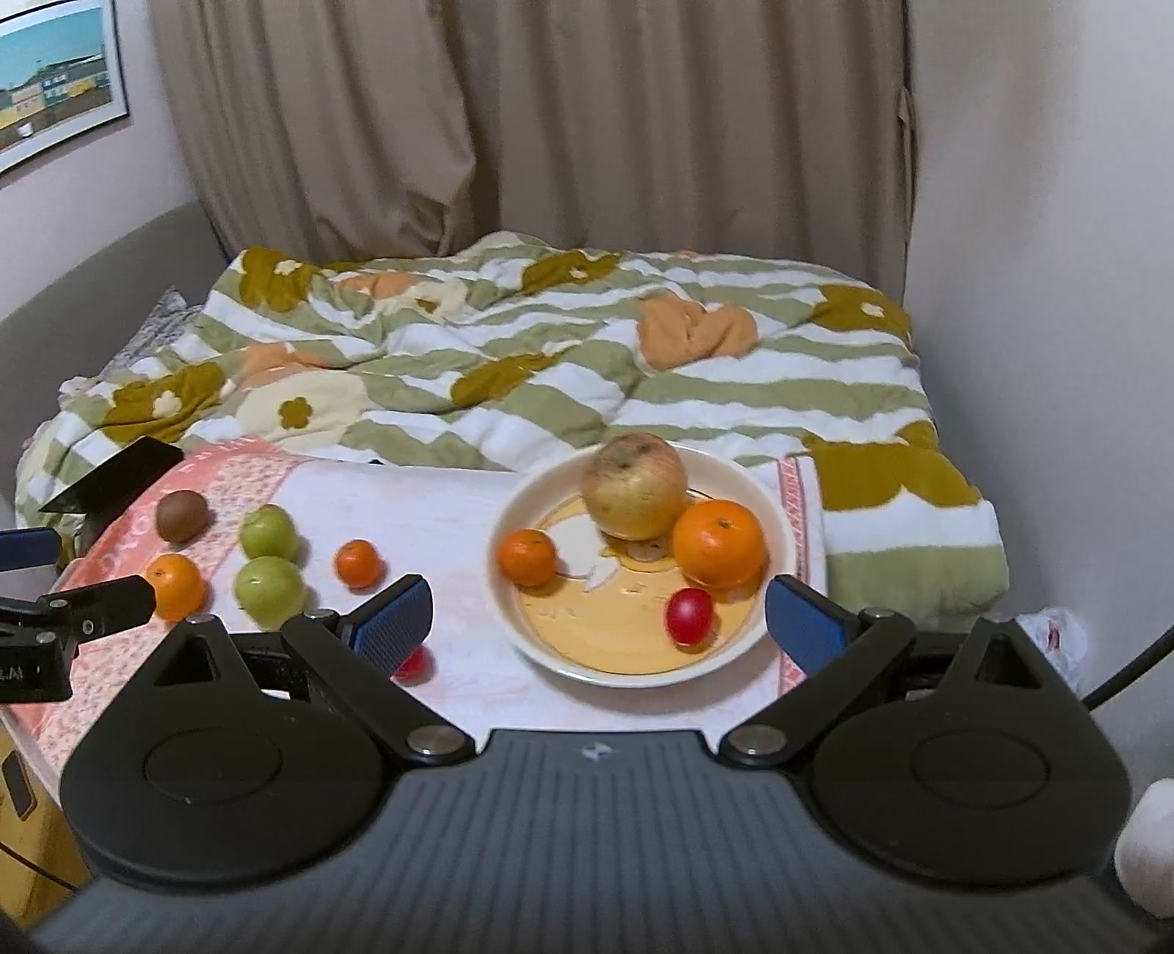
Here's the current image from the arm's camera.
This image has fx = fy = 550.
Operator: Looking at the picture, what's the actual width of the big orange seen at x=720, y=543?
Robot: 0.059 m
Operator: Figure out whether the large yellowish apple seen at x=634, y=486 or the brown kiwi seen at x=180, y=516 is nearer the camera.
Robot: the large yellowish apple
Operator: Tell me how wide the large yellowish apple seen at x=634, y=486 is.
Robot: 0.068 m
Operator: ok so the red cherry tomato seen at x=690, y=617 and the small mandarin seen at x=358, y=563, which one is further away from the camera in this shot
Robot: the small mandarin
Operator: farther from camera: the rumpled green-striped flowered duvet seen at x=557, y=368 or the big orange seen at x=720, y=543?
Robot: the rumpled green-striped flowered duvet
